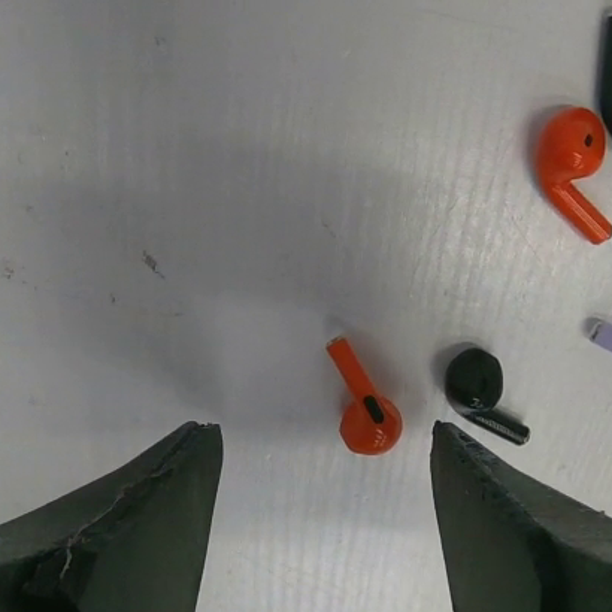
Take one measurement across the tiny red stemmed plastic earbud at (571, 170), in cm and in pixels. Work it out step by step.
True size ~ 2.7 cm
Opposite edges: (567, 109), (576, 227)
Size in pixels = sqrt((576 - 567)**2 + (227 - 109)**2) = 118 px
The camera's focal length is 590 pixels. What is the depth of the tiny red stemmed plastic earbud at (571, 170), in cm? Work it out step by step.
Depth = focal length * true size / size in pixels = 590 * 2.7 / 118 = 13.5 cm
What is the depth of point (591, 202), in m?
0.141
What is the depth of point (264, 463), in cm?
16.4
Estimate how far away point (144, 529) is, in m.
0.091
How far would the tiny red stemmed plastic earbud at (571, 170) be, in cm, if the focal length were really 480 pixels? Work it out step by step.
Depth = focal length * true size / size in pixels = 480 * 2.7 / 118 = 11.0 cm
